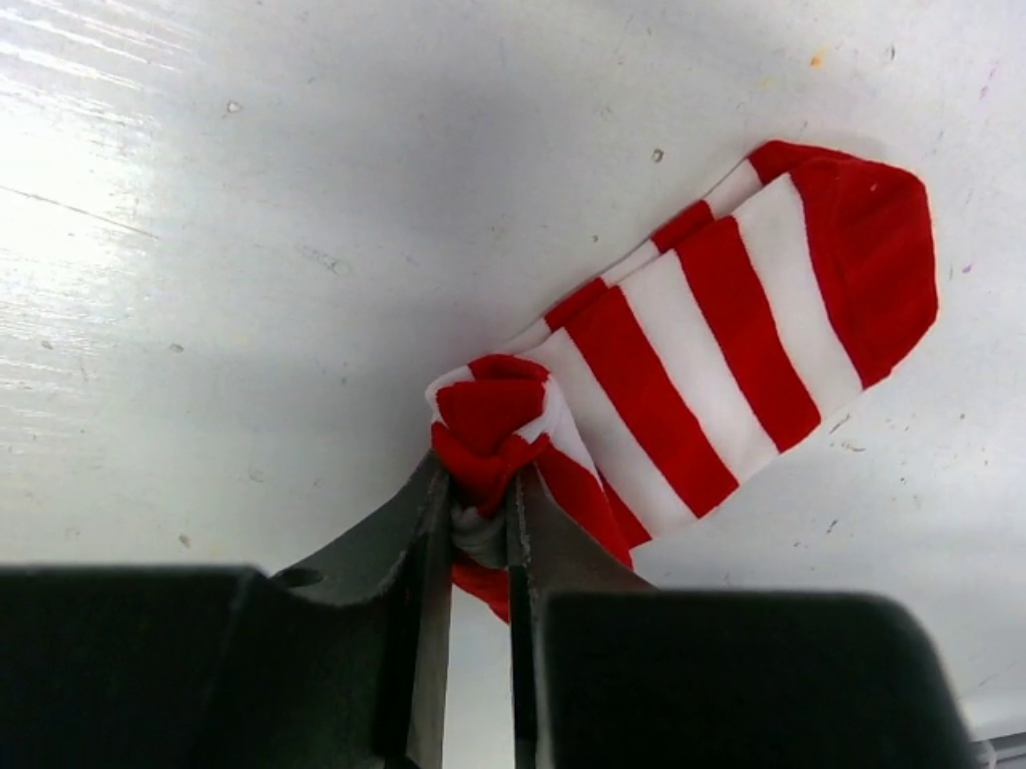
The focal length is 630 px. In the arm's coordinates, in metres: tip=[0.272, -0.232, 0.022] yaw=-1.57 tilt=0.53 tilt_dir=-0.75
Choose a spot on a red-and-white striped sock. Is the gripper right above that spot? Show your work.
Red-and-white striped sock: pixel (690, 364)
Spot straight below the gripper: (466, 431)
Gap right in the image ≈ 0.058 m
Gap up in the image ≈ 0.015 m
Image right, in the arm's axes = (cos(yaw), sin(yaw)) = (cos(-1.57), sin(-1.57)) = (0.001, -1.000)
Image up, in the arm's axes = (-sin(yaw), cos(yaw)) = (1.000, 0.001)
Move = gap right × image right + gap up × image up = 0.058 × (0.001, -1.000) + 0.015 × (1.000, 0.001) = (0.015, -0.058) m
Target = tip + move = (0.272, -0.232) + (0.015, -0.058) = (0.287, -0.290) m
Distance to move = √(0.015² + (-0.058)²) = 0.060 m
Lined up (within 0.02 m)? 0.060 ≥ 0.02, so no
